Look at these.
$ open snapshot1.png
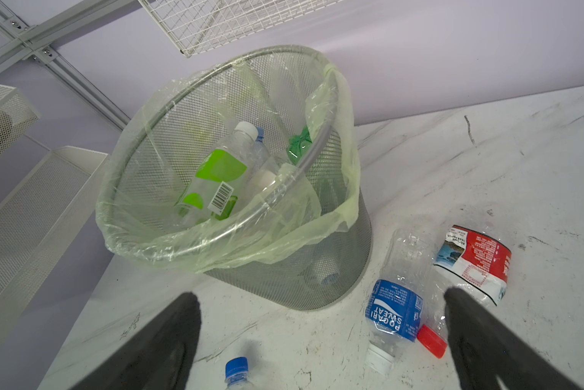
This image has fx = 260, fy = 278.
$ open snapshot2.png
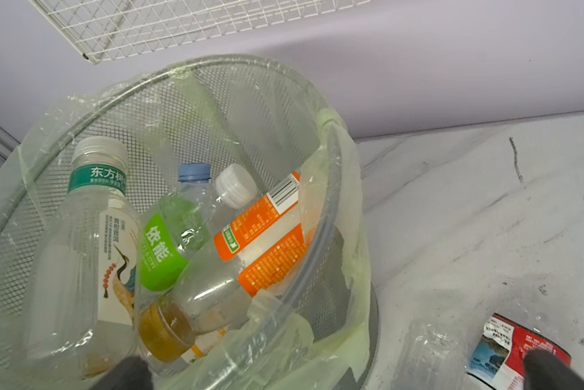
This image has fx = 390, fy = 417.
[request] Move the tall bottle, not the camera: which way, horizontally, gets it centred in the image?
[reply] right
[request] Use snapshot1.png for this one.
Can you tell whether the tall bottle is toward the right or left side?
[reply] right
